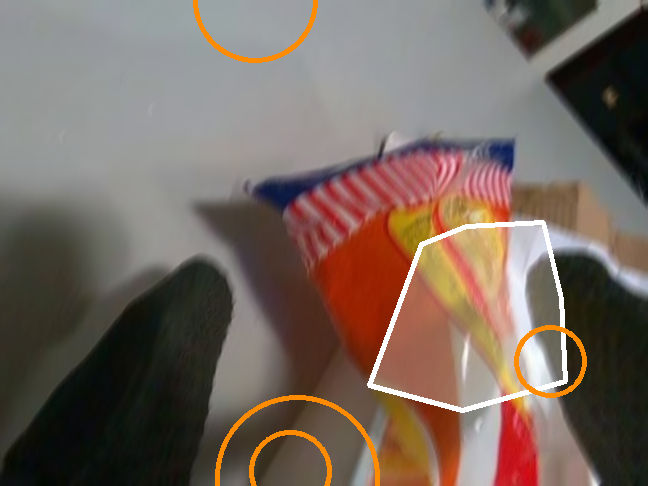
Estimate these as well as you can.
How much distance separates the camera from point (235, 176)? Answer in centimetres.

15.2 cm

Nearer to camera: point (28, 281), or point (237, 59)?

Point (28, 281)

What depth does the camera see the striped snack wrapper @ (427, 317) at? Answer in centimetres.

11.1 cm

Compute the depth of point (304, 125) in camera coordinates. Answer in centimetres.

19.1 cm

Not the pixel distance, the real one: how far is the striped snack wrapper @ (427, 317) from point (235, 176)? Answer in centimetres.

7.7 cm

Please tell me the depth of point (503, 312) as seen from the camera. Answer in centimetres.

12.9 cm

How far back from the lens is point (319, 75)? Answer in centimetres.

21.5 cm

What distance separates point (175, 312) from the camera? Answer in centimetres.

7.5 cm

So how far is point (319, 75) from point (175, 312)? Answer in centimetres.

16.6 cm

